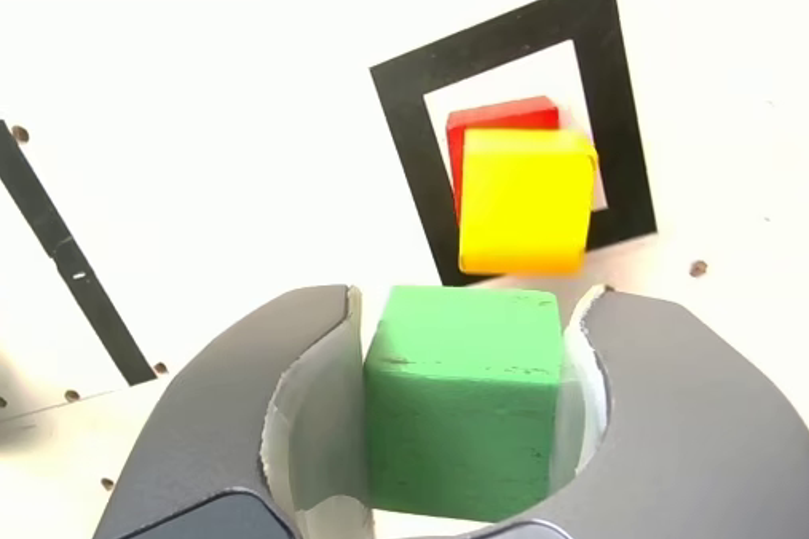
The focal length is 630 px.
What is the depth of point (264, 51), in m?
0.262
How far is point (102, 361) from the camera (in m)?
0.353
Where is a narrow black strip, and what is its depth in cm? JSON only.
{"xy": [3, 153], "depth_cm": 30.2}
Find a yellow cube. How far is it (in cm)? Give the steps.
Location: (528, 180)
Opposite edges: (464, 200), (591, 204)
Span in pixels = sqrt((591 - 464)**2 + (204 - 200)**2) = 127 px
Physical span ~ 3.9 cm
Distance from the camera = focal length * physical span / span in pixels = 630 * 3.9 / 127 = 19.3 cm
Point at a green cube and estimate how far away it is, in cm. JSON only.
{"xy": [485, 377], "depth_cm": 10.6}
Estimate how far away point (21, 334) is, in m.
0.352
